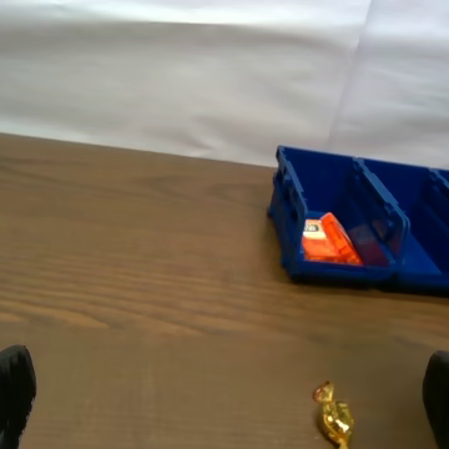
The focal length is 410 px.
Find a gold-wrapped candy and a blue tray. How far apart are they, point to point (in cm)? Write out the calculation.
Gold-wrapped candy: at (336, 422), depth ≈ 26.6 cm
Blue tray: at (430, 218), depth ≈ 47.1 cm
Gap in the image plane ≈ 21.9 cm
Depth gap = 47.1 - 26.6 = 20.5 cm
Straight-line distance = √(gap in the image plane² + depth gap²) = √(21.9² + 20.5²) = 30.0 cm
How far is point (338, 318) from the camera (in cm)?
36.4
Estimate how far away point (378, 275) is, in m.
0.38
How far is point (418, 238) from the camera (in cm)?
49.0
